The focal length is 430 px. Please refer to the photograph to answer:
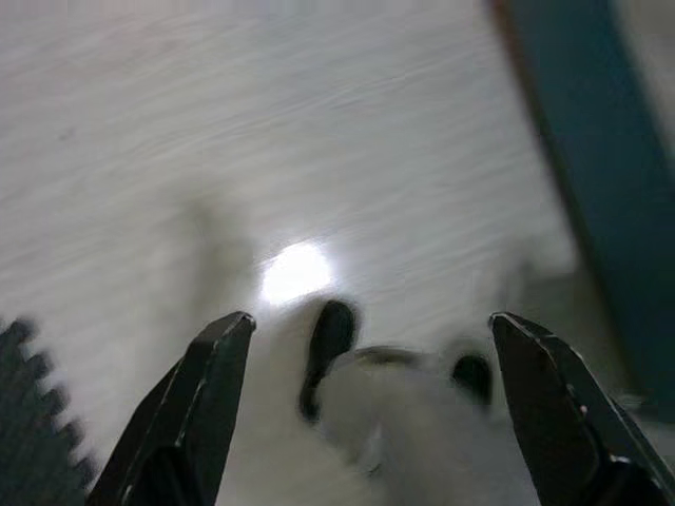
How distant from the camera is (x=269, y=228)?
2.096ft

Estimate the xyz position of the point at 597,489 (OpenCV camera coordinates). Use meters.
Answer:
(0.042, 0.039, 0.070)

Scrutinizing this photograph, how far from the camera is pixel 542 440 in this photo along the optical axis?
8.5 centimetres

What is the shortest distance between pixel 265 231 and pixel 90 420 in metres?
0.37

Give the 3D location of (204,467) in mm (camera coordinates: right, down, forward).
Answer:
(-25, 39, 77)

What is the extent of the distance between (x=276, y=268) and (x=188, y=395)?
22.35 inches

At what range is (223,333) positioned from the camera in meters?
0.09

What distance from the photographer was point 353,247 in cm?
65.8

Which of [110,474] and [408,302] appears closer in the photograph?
[110,474]

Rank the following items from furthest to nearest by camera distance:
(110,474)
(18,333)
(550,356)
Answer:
(18,333)
(550,356)
(110,474)

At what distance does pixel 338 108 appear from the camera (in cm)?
67.8

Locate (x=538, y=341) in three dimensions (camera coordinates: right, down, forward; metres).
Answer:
(0.042, 0.019, 0.091)

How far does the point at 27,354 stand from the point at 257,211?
38.0 centimetres

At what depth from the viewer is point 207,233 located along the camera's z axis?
0.63 m

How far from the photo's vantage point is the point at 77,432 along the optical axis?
0.61m

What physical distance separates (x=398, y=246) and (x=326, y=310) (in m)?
0.15

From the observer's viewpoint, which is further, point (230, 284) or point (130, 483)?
point (230, 284)

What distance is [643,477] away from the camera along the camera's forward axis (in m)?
0.07

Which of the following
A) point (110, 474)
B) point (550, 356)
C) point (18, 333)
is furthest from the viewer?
point (18, 333)

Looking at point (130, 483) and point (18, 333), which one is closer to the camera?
point (130, 483)

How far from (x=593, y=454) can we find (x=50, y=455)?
749 mm

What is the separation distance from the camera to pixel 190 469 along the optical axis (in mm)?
71
